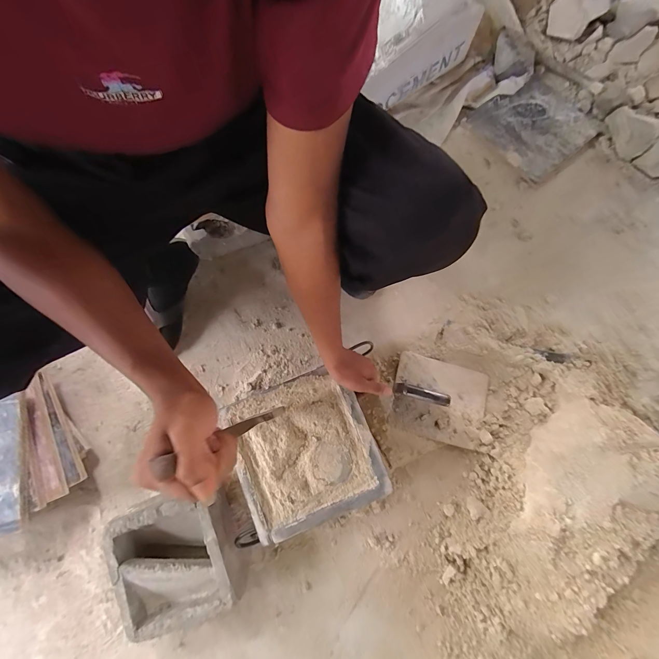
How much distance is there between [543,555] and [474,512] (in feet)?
0.404

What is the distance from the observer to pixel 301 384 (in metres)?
0.535

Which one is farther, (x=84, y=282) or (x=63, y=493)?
(x=63, y=493)

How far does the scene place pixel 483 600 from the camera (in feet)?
1.932

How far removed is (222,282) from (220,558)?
1.767ft

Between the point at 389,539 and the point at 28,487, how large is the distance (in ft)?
2.229

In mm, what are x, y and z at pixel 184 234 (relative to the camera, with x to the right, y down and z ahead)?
(-290, -189, 600)

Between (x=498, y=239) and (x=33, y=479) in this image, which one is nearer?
(x=33, y=479)

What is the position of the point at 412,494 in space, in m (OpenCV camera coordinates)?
(0.171, 0.341, 0.622)

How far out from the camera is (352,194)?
11.74 inches

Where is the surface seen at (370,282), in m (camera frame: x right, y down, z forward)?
(0.044, -0.051, 0.327)

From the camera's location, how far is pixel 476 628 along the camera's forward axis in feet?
1.957

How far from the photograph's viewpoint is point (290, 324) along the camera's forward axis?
68.1 centimetres

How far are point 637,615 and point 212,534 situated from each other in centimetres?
83.2

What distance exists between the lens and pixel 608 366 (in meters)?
0.660

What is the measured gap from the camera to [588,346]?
2.175ft

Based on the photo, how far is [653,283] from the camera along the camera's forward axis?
0.704 m

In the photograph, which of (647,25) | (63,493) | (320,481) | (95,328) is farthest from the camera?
(647,25)

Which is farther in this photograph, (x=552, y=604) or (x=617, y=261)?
(x=617, y=261)

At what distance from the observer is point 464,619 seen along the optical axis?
59.7 cm

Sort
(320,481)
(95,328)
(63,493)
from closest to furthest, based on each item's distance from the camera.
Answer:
(95,328)
(320,481)
(63,493)

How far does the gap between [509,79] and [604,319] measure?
2.041 ft

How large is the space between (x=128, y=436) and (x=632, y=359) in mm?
1113
